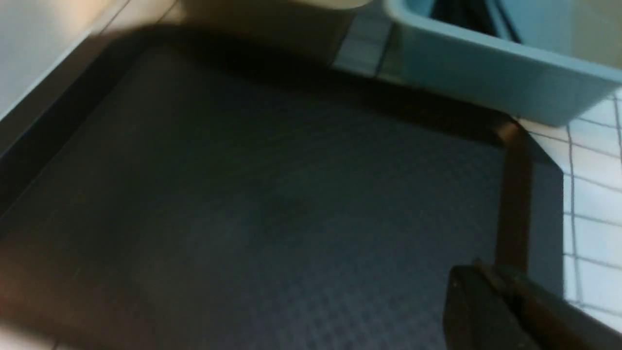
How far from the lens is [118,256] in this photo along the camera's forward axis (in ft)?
1.05

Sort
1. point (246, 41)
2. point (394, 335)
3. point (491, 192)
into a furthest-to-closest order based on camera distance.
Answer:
1. point (246, 41)
2. point (491, 192)
3. point (394, 335)

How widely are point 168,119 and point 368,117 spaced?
0.600ft

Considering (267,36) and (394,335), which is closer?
(394,335)

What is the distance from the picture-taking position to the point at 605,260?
1.129 feet

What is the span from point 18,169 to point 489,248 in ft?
1.21

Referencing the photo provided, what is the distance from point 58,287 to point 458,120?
0.36 meters

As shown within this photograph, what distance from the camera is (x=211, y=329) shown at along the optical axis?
0.961 ft

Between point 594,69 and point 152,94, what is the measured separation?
1.233 feet

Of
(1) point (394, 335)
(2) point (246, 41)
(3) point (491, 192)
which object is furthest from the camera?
(2) point (246, 41)

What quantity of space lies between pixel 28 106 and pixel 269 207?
0.21m

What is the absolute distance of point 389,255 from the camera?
33.2cm

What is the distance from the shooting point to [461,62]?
1.239 feet

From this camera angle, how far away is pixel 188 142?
0.39 metres

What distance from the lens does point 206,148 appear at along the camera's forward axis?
1.260 ft

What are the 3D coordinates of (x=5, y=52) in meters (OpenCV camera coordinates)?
(-0.263, -0.109, 0.368)

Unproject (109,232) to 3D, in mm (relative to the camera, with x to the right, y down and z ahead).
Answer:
(-158, 37, 332)

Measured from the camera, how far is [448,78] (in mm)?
403

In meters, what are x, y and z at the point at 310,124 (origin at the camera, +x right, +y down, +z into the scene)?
(-0.009, -0.054, 0.407)

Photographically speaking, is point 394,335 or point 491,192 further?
point 491,192

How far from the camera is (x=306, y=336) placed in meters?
0.29

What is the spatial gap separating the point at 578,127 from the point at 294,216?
29.3 centimetres

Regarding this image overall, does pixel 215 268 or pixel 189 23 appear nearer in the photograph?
pixel 215 268
